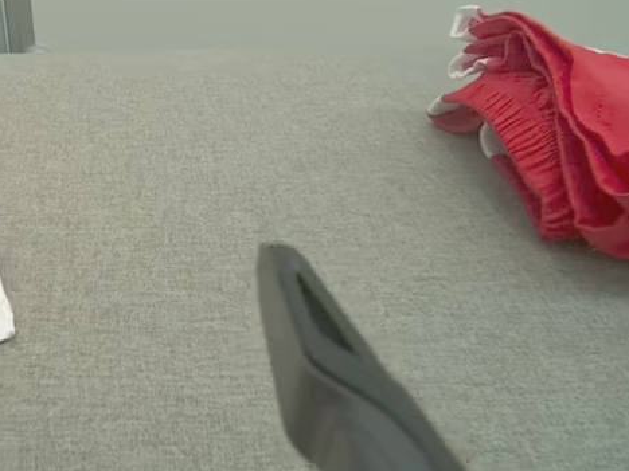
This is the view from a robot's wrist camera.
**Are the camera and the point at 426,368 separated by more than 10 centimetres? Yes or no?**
yes

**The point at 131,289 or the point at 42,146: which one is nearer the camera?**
the point at 131,289

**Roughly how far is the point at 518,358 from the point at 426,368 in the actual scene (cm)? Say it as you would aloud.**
three centimetres

